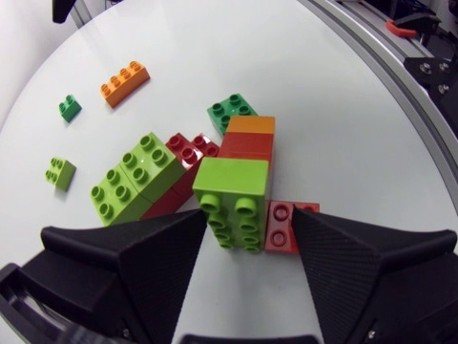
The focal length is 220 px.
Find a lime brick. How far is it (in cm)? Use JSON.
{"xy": [231, 182], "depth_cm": 10.3}
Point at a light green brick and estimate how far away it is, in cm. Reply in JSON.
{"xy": [120, 205], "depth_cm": 10.9}
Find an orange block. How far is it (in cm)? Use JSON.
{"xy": [122, 84], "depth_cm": 21.9}
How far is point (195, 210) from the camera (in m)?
0.11
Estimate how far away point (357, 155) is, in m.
0.16
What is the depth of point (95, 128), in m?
0.21
